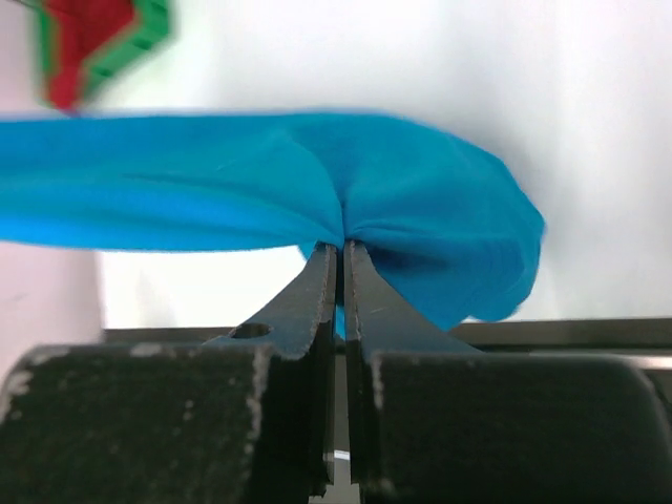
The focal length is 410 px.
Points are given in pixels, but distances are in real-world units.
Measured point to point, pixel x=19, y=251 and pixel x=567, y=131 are 94.5 centimetres apart.
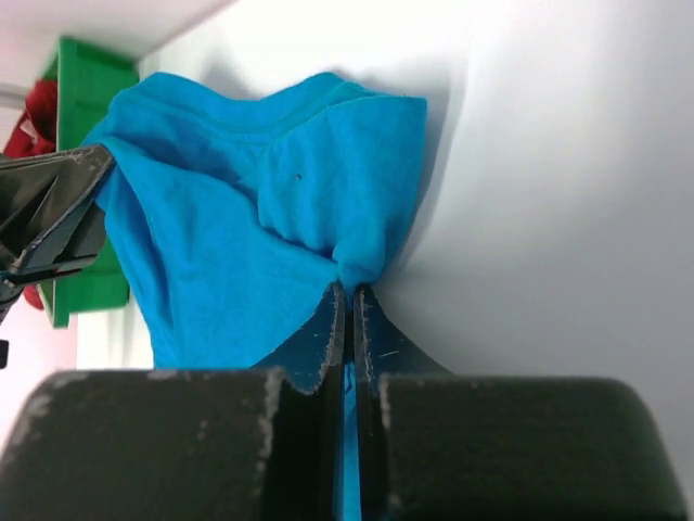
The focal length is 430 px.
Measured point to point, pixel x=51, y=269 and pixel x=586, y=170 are 31.2 centimetres apart.
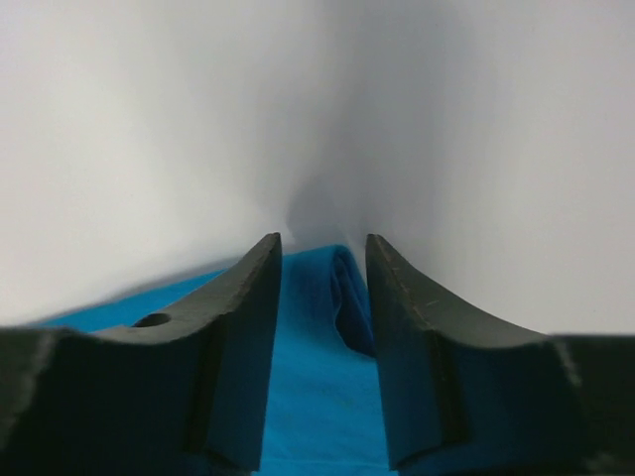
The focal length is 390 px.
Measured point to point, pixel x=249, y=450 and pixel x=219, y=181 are 9.9 centimetres apart.
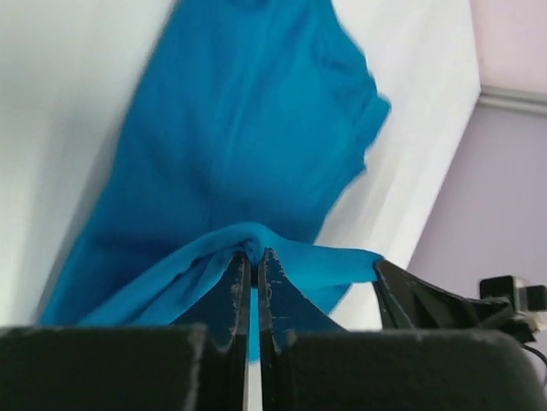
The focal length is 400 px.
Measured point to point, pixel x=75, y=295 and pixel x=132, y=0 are 13.7 centimetres apart.
